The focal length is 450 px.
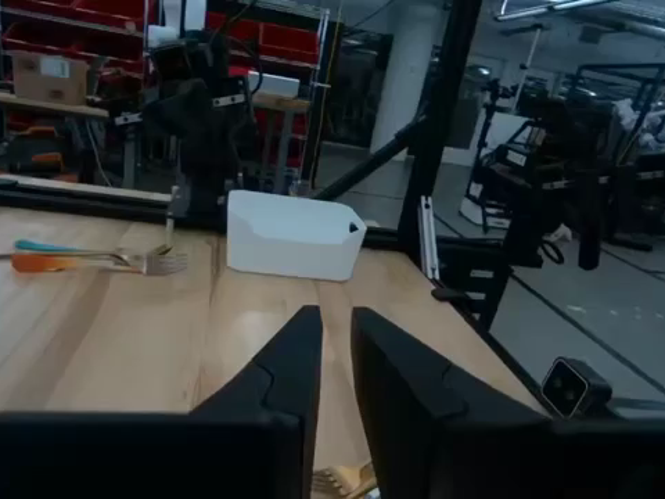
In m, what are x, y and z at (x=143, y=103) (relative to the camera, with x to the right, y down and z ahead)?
(-0.224, -0.173, 0.514)

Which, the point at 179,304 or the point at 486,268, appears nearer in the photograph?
the point at 179,304

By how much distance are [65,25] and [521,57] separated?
4.327m

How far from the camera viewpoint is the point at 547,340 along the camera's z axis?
8.747 feet

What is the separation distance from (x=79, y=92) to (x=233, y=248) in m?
2.472

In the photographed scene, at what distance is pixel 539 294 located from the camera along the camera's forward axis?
3277mm

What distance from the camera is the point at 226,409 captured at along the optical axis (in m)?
0.058

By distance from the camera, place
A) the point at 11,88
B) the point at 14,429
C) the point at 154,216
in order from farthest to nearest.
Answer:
the point at 11,88
the point at 154,216
the point at 14,429

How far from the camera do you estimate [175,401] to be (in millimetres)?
356

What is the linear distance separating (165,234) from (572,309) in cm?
317.3

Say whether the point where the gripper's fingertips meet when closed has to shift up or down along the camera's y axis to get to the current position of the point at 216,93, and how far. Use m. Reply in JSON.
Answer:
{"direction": "up", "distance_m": 0.220}

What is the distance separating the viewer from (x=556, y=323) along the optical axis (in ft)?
9.596

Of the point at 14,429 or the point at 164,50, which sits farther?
the point at 164,50

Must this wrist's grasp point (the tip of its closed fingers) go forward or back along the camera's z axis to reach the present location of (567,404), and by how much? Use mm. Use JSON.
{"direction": "forward", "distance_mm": 314}

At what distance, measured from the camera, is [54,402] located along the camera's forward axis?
32.4 cm

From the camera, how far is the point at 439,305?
0.641 m

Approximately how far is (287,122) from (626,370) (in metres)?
2.434

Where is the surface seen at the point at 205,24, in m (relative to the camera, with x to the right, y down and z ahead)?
(-0.650, -1.151, 2.249)

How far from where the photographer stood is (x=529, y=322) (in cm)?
287.0

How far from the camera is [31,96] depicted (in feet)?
7.838

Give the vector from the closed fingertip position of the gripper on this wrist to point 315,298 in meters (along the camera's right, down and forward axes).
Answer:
(-0.026, 0.044, 0.476)

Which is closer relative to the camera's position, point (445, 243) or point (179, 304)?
point (179, 304)

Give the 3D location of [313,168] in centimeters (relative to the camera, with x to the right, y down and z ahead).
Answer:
(-16.0, -66.3, 368.2)

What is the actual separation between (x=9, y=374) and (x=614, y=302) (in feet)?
12.972

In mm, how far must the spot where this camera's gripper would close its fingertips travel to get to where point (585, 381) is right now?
379

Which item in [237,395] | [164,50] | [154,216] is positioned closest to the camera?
[237,395]

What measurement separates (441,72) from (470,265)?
1.137ft
